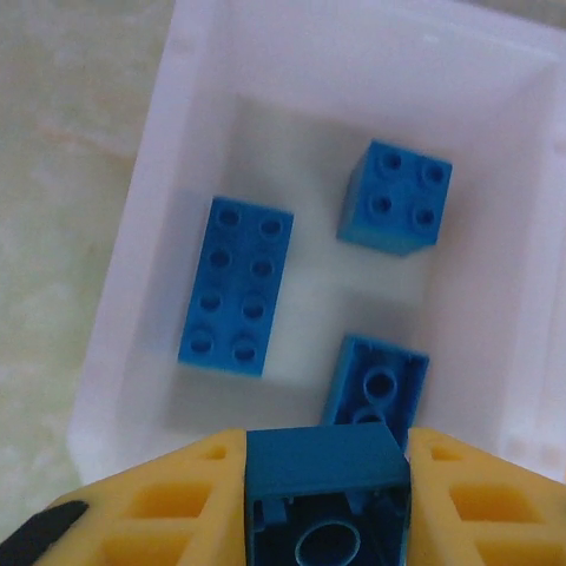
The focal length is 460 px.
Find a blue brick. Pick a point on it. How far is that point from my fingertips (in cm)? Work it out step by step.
Where the fingertips would meet: at (327, 427), depth: about 9.5 cm
Blue brick: at (247, 236), depth: about 17.6 cm
Ahead = object depth - fingertip depth = 17.6 - 9.5 = 8.1 cm
Right of the fingertips: about -2.9 cm
Down from the fingertips: about -4.7 cm
Total distance = sqrt(ahead^2 + right^2 + down^2) = sqrt(8.1^2 + (-2.9)^2 + (-4.7)^2) = 9.8 cm
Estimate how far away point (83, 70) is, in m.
0.195
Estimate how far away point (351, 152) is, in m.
0.206
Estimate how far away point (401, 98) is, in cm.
17.5
